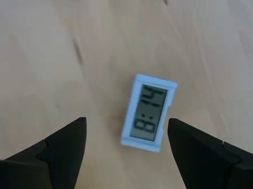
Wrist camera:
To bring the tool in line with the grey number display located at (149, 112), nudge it right.
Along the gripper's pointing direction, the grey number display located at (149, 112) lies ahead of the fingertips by 53 mm.
